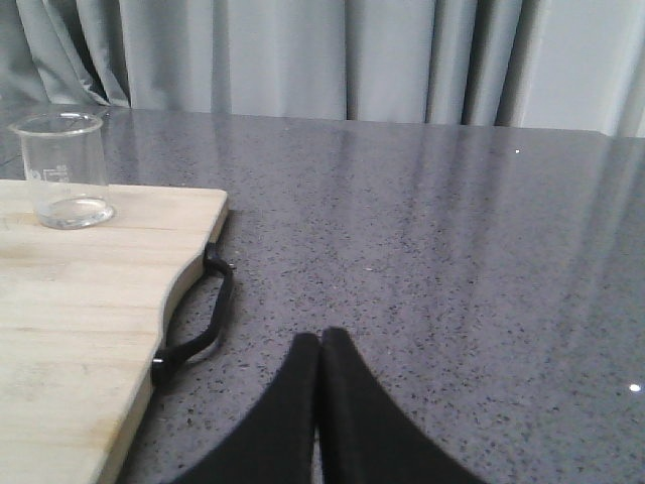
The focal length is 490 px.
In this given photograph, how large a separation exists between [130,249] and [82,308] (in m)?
0.059

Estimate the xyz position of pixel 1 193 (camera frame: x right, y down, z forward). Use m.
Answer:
(-0.231, -0.027, 0.354)

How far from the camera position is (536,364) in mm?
242

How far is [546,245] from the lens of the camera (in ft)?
1.183

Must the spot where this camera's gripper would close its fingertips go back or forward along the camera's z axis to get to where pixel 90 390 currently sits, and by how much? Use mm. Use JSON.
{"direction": "forward", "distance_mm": 67}

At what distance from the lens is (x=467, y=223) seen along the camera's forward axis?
389mm

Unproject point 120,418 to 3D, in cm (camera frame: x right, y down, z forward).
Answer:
(-7.2, 6.6, 17.4)

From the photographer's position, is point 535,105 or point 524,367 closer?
point 524,367

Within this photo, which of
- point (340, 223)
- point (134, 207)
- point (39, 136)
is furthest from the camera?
point (340, 223)

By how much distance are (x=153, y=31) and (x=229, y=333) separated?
1.731 feet

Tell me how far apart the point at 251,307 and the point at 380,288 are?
78 mm

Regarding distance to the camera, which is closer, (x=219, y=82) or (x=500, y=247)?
(x=500, y=247)

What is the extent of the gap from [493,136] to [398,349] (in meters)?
0.465

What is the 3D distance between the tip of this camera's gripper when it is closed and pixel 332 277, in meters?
0.187

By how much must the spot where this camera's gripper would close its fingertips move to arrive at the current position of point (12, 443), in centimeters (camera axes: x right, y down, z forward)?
(-10.3, 3.8, 4.5)

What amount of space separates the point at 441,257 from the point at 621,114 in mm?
486

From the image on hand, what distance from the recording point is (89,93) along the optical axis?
67.5 centimetres

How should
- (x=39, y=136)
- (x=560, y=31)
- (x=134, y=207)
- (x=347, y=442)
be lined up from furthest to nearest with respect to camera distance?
(x=560, y=31)
(x=134, y=207)
(x=39, y=136)
(x=347, y=442)

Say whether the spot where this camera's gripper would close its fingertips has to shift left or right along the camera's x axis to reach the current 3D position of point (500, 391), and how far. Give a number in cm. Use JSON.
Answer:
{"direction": "right", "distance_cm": 7.8}

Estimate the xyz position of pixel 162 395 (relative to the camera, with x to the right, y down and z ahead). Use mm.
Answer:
(-69, 69, 209)

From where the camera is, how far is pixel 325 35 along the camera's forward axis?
639 millimetres

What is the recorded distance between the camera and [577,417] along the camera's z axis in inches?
8.34

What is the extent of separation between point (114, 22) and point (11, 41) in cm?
14.2

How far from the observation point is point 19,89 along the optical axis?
0.676m

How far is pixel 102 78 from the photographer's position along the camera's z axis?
662mm

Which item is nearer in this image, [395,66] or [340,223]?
[340,223]

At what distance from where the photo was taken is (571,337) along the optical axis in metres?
0.263
